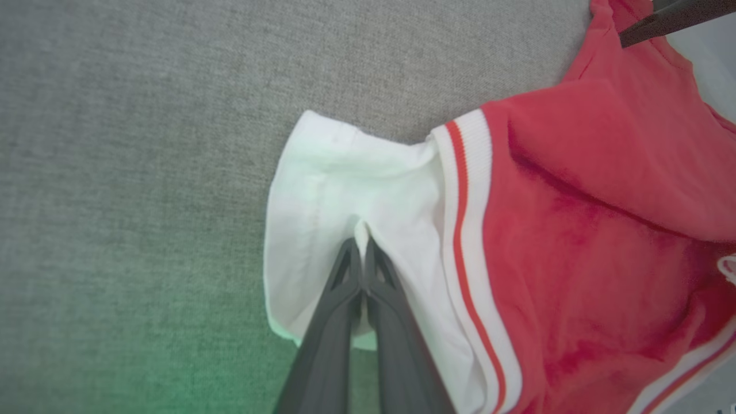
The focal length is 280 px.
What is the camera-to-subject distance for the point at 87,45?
0.082 metres

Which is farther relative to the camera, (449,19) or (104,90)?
(449,19)

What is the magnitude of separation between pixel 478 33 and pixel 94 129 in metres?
0.148

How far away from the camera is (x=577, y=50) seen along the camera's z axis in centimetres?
15.3

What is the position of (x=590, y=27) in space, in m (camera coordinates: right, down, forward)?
(0.131, -0.101, 0.159)

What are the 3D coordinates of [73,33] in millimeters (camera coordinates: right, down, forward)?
(-91, -52, 82)

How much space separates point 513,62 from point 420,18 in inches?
1.95

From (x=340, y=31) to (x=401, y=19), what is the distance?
0.094ft

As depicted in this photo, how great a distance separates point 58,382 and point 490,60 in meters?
0.186

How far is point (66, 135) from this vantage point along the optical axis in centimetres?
7.6

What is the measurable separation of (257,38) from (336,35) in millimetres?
29

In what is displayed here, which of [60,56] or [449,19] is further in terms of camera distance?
[449,19]

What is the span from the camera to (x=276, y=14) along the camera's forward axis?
10.2 centimetres

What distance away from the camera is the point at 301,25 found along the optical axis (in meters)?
0.104

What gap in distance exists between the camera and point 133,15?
0.285 feet

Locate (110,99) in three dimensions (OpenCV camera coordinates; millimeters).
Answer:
(-74, -29, 78)

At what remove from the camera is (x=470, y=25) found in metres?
0.126

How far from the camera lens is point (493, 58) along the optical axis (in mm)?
128

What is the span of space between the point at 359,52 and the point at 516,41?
0.082 meters

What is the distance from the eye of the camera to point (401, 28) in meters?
0.115
